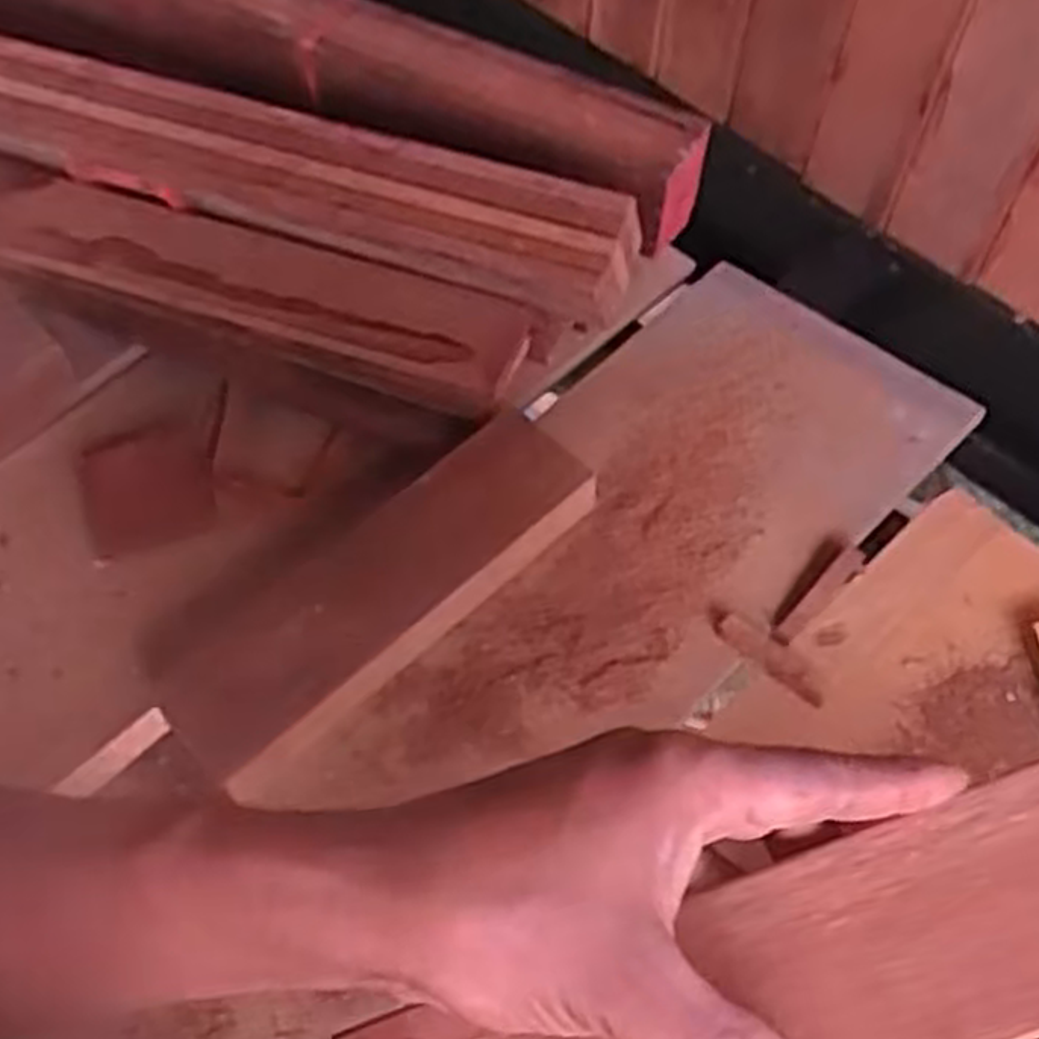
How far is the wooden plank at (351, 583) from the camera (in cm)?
62.3
